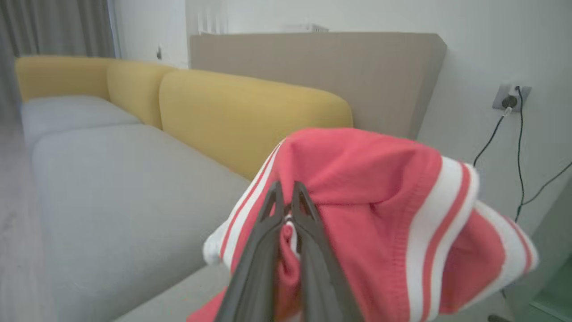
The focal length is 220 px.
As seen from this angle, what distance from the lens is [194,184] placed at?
0.707m

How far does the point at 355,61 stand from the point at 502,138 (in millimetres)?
620

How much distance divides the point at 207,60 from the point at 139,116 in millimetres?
636

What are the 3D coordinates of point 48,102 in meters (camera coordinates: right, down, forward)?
(-1.777, -0.510, 1.517)

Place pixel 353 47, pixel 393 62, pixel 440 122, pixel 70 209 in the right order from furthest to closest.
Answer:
pixel 440 122, pixel 353 47, pixel 393 62, pixel 70 209

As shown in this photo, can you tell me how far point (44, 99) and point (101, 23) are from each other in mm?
1554

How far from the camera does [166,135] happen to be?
44.90 inches

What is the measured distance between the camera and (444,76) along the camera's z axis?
861 millimetres

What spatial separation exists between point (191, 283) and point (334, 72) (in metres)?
0.859

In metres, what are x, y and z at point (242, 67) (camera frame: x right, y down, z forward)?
(-0.250, -0.582, 1.223)

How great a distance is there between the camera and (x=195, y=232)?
53.5 cm

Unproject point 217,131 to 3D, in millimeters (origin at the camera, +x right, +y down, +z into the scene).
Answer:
(-301, -173, 951)

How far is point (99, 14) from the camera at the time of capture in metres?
2.433

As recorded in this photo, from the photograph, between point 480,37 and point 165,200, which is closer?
point 165,200

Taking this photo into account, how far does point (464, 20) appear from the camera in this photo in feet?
2.544

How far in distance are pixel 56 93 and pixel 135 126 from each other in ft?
4.451

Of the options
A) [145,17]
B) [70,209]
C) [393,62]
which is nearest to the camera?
[70,209]

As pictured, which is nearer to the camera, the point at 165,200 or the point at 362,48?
the point at 165,200

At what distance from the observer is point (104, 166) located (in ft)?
2.419

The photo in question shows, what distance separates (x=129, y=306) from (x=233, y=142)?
2.031 ft

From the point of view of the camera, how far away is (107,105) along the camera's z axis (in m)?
1.598

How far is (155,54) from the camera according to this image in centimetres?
189.2

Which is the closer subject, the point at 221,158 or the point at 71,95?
the point at 221,158
